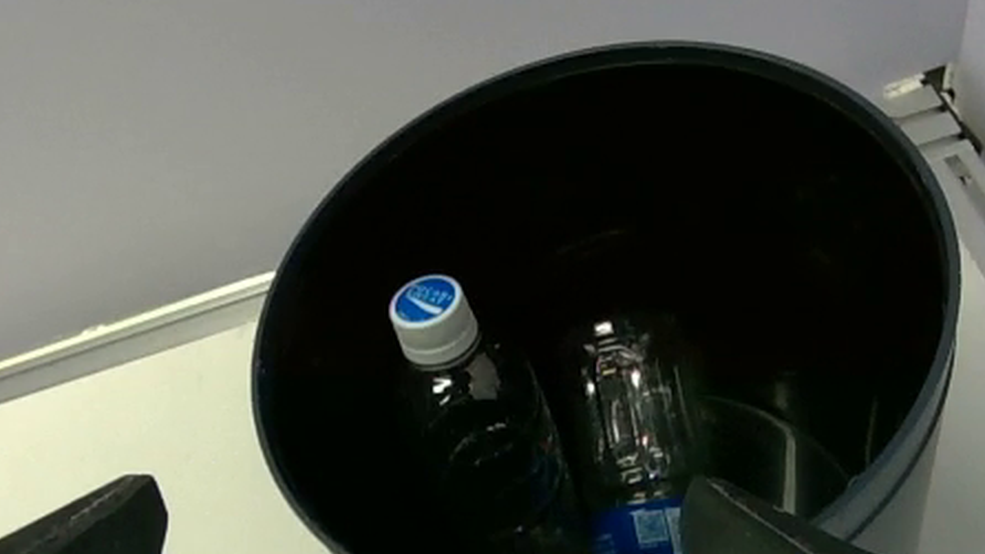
### Which of the blue-capped bottle near (480, 453) or the blue-label bottle near (634, 475) would come nearer the other if slid leftward in the camera's view?
the blue-label bottle

### Which way, left or right in the image, would the blue-capped bottle near (480, 453) be shoved if the blue-label bottle near (634, 475) were pushed straight into it?
left

